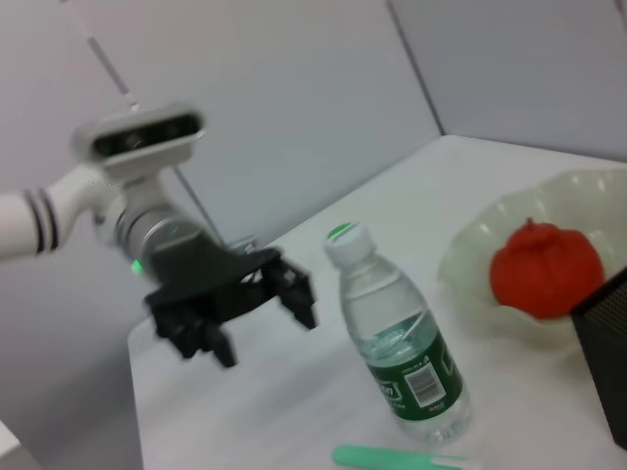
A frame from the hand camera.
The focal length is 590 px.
> When you look at this picture and think about how far things are from the camera, which would you say is nearer, the spot at pixel (492, 342) or the spot at pixel (370, 253)? Reply in plain English.
The spot at pixel (492, 342) and the spot at pixel (370, 253) differ in depth, and the closer of them is the spot at pixel (370, 253).
> When you look at this picture and think about how far things are from the camera, which would you say is nearer, the spot at pixel (381, 263) or the spot at pixel (399, 94)? Reply in plain English.
The spot at pixel (381, 263) and the spot at pixel (399, 94) differ in depth, and the closer of them is the spot at pixel (381, 263).
> When you look at this picture and think about how far things are from the camera, which would you say is nearer, the spot at pixel (526, 29) or the spot at pixel (210, 45)? Reply in plain English.
The spot at pixel (526, 29) and the spot at pixel (210, 45) differ in depth, and the closer of them is the spot at pixel (526, 29).
> What distance is the spot at pixel (183, 425) from the camera at? Reply in plain English.
The distance from the camera to the spot at pixel (183, 425) is 601 mm.
> how far the spot at pixel (381, 263) from the spot at pixel (399, 94)
Reply in plain English.
The actual distance between the spot at pixel (381, 263) and the spot at pixel (399, 94) is close to 615 mm.
> Distance of the spot at pixel (370, 253) relative to the spot at pixel (210, 45)? Reply in plain English.
Straight-line distance, the spot at pixel (210, 45) to the spot at pixel (370, 253): 567 mm.
